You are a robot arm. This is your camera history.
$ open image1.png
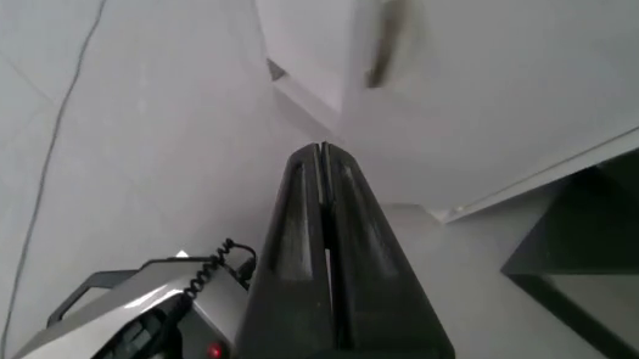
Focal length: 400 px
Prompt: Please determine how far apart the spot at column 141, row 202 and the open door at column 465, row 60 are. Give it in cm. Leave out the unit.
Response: 93.0

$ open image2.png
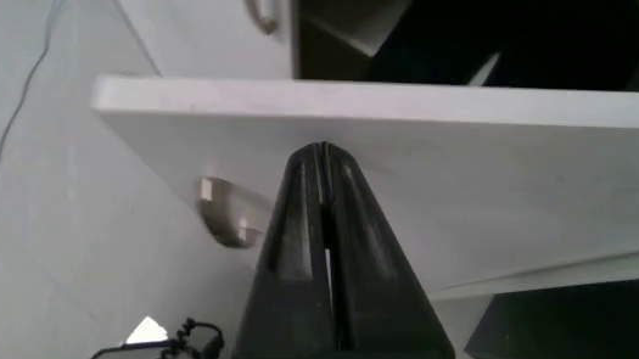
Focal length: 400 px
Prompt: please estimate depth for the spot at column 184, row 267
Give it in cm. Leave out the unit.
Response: 96.4

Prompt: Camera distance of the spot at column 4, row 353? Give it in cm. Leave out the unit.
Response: 89.3

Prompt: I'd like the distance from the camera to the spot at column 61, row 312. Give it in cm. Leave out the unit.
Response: 92.9

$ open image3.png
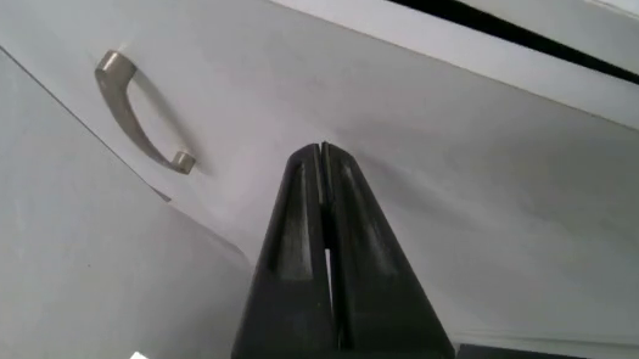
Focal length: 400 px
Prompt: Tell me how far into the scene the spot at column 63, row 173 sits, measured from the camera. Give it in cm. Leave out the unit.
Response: 98.5

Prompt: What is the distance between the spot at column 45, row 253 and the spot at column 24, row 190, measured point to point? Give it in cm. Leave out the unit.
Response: 18.4

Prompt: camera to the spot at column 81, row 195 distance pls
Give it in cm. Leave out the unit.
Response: 96.7

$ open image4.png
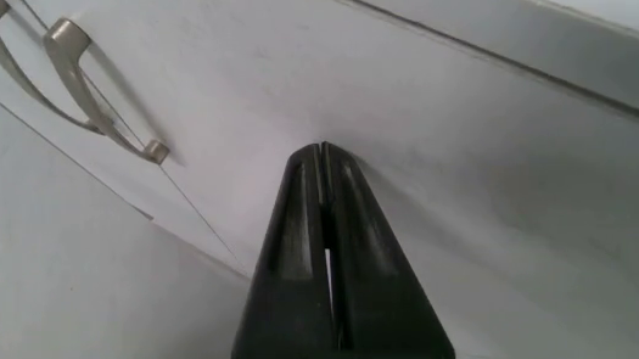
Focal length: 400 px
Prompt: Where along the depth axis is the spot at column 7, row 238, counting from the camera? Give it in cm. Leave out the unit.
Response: 92.2

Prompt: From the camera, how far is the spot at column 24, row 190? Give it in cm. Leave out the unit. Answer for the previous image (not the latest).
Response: 97.4

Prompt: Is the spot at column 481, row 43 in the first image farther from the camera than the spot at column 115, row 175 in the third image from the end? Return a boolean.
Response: False

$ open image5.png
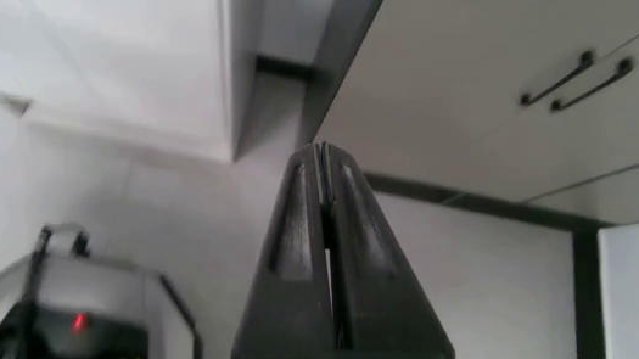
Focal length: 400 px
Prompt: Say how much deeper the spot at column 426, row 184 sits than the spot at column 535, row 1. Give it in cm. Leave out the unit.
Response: 69.1

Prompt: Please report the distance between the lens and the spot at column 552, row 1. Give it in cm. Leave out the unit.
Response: 46.2

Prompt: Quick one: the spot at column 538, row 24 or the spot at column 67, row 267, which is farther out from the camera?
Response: spot at column 67, row 267

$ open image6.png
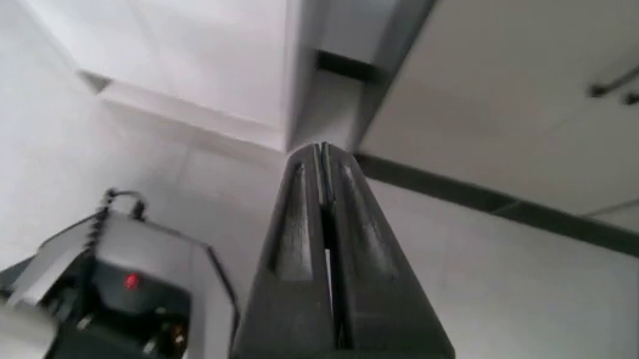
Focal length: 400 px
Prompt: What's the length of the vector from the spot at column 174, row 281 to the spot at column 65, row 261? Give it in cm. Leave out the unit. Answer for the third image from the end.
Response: 27.4

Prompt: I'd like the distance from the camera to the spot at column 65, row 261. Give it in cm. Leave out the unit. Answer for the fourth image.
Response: 90.6

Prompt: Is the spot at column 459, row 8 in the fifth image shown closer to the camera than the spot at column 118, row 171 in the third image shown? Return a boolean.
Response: True

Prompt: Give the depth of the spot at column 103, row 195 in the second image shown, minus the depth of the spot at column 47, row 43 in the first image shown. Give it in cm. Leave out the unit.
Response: -15.8

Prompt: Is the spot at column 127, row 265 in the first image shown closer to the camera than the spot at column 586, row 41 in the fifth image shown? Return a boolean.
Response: False

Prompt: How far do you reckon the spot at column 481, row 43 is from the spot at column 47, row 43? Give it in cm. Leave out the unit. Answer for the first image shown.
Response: 130.0

